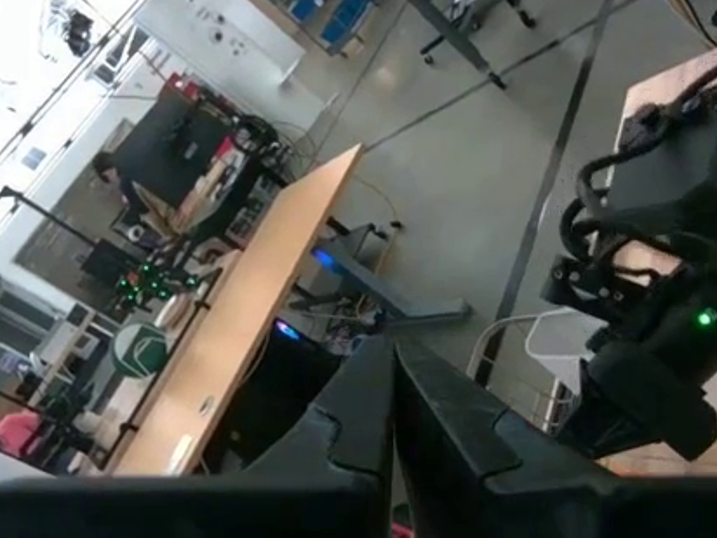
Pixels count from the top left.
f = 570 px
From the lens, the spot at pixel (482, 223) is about 266 cm away.
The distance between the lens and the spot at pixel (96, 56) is 424 cm.
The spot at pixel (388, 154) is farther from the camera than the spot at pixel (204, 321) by 169 cm.
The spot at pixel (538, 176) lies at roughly 253 cm from the camera.
